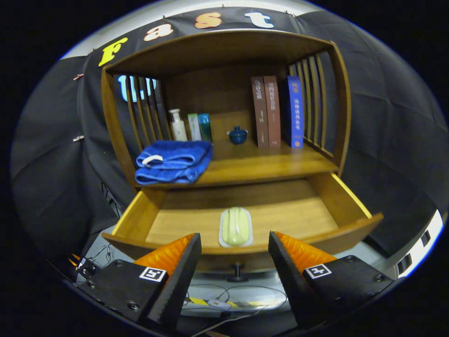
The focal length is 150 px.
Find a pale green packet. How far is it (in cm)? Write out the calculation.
Position in the image: (236, 227)
Edge pixels: (219, 227), (252, 226)
Span in pixels = sqrt((252 - 219)^2 + (227 - 226)^2) = 33 px
Actual span ≈ 7.4 cm
Depth = focal length * actual span / span in pixels = 150 * 7.4 / 33 = 33.6 cm
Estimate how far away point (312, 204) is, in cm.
38.6
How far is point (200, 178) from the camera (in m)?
0.355
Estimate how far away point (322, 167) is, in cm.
33.6
